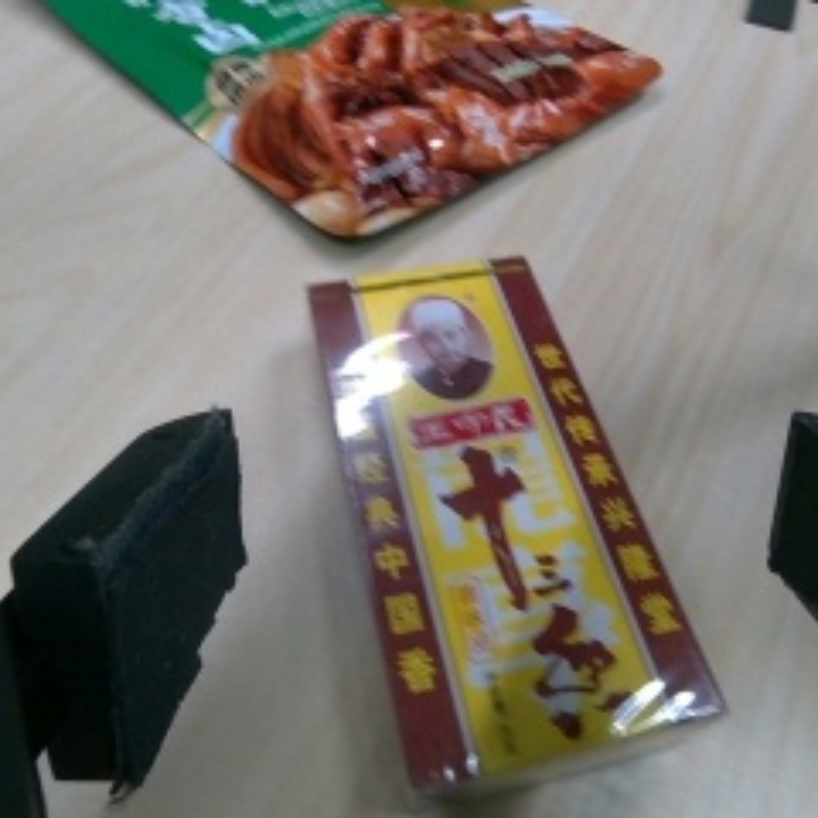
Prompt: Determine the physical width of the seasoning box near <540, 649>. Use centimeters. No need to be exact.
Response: Around 6 cm across.

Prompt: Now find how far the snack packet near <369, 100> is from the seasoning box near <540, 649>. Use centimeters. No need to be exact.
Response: It's about 20 cm.

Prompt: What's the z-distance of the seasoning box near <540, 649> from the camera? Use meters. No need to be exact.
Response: Around 0.14 m.

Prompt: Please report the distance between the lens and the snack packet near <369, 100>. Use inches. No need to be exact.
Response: Close to 10 in.

